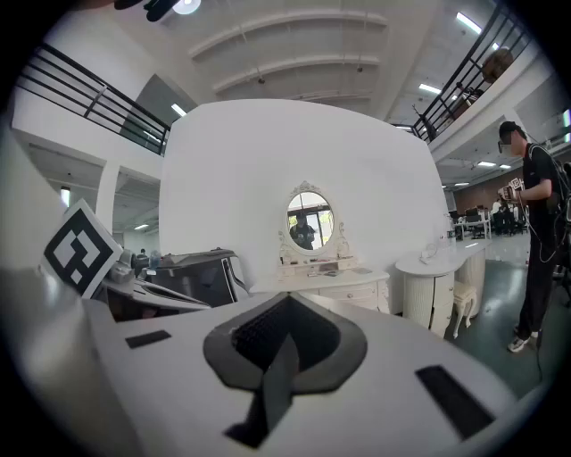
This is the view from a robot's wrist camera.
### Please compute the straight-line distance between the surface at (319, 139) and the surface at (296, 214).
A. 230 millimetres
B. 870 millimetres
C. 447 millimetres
B.

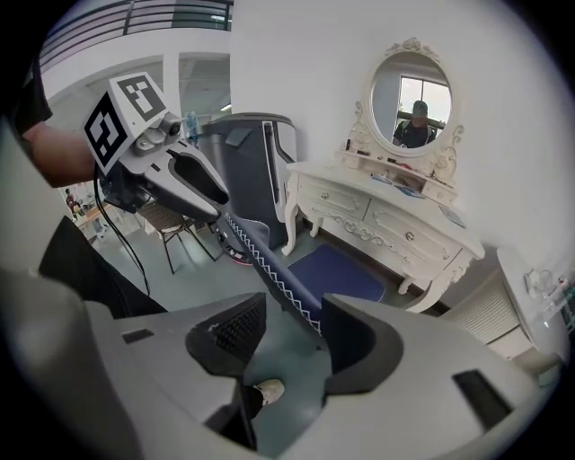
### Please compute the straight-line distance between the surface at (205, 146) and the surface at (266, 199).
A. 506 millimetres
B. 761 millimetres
A.

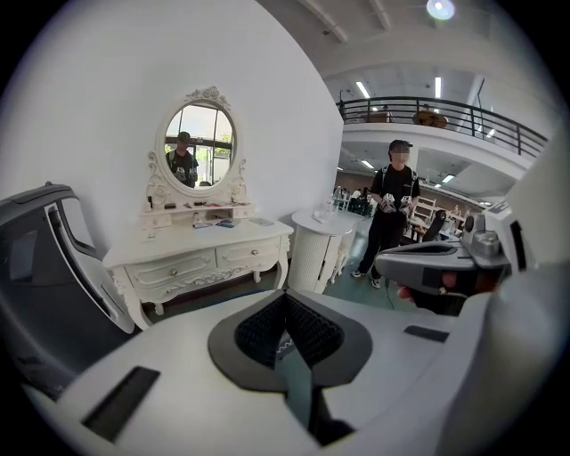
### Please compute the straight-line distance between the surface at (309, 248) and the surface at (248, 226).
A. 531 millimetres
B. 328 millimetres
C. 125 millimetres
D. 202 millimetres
A.

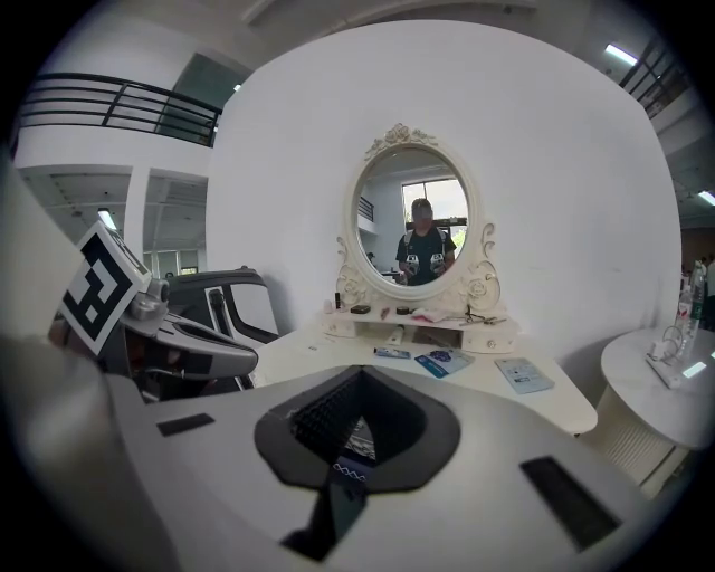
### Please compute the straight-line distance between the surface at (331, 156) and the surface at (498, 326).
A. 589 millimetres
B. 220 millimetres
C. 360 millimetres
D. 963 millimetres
D.

